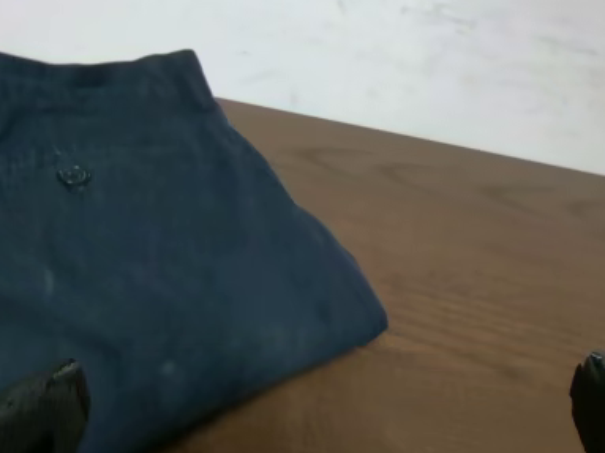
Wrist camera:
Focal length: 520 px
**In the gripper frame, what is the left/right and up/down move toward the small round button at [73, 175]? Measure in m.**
left 0.13, down 0.03

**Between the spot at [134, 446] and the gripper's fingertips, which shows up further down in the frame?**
the spot at [134, 446]

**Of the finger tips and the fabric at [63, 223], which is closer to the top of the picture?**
the fabric at [63, 223]

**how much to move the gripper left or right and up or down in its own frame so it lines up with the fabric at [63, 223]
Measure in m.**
left 0.13, down 0.04

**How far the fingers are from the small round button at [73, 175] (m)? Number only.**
0.22

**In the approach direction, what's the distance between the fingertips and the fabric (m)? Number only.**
0.14

